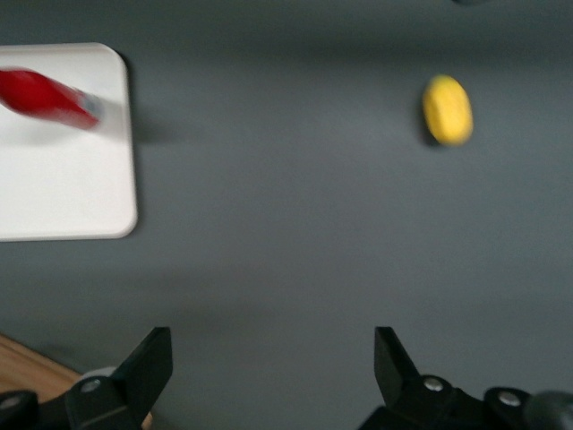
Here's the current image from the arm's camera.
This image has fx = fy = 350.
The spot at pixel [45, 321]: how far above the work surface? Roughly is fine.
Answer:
about 0 centimeters
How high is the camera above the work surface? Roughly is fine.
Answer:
about 50 centimeters
